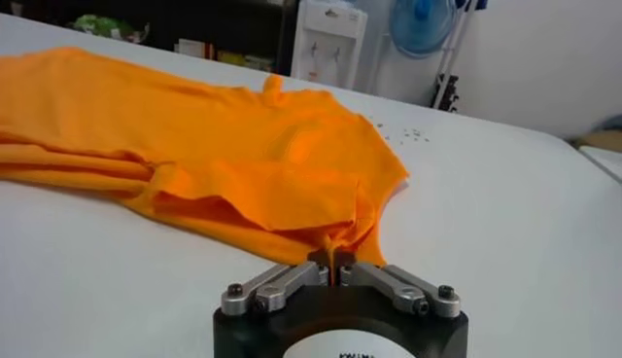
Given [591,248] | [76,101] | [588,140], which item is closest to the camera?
[591,248]

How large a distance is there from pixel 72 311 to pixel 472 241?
0.268 meters

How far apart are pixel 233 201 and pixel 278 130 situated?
0.126 meters

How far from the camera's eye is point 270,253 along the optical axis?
24.4 centimetres

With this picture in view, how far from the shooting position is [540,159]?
0.424m

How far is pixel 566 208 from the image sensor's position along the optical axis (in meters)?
0.326

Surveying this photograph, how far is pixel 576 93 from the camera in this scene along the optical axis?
5.644 ft

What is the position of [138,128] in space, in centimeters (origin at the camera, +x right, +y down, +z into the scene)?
(-17.1, -5.0, 30.7)

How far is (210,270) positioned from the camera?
22.5 cm

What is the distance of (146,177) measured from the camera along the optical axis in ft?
0.887

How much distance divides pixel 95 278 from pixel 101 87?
0.271m

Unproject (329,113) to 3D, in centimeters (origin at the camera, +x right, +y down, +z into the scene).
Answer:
(1.9, -8.5, 40.7)

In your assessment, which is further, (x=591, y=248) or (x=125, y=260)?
(x=591, y=248)

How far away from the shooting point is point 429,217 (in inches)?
10.77

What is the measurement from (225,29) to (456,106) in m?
1.373

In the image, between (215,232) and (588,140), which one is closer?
(215,232)

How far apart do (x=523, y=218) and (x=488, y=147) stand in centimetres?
15.7

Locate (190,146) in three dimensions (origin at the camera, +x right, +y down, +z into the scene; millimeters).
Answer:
(-119, -33, 305)

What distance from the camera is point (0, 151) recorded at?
0.234 m

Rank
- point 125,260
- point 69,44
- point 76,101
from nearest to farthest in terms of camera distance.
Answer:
point 125,260, point 76,101, point 69,44

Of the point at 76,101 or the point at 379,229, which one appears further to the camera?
the point at 76,101

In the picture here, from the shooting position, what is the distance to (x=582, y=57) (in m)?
1.628

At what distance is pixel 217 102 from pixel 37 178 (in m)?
0.198
